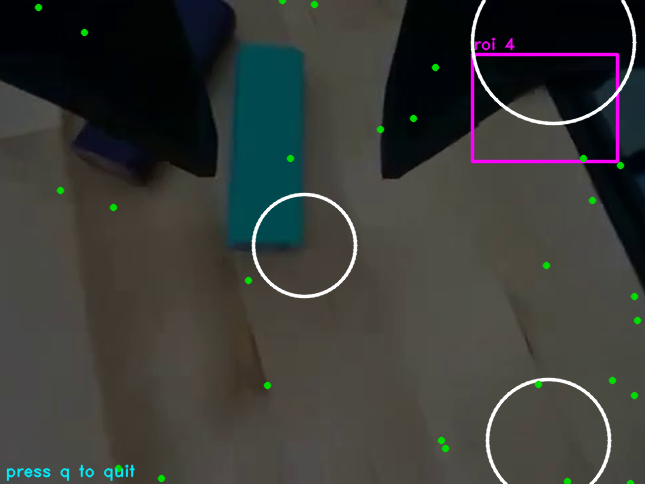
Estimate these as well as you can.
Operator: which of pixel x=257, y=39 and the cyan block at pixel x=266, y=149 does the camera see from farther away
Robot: pixel x=257, y=39
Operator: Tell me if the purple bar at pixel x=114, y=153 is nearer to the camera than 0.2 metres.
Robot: yes
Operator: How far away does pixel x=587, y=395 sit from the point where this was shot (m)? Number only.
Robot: 0.152
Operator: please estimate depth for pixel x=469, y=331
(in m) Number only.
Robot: 0.154
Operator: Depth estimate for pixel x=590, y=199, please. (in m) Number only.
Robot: 0.174
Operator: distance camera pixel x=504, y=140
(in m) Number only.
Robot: 0.177
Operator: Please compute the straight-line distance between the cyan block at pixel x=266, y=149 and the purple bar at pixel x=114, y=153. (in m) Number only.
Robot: 0.049
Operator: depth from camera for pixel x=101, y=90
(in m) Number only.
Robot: 0.063
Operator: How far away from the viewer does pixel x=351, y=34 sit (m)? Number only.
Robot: 0.183
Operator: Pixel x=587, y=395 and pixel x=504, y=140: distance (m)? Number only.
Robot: 0.102
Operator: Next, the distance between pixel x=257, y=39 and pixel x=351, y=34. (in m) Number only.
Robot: 0.039
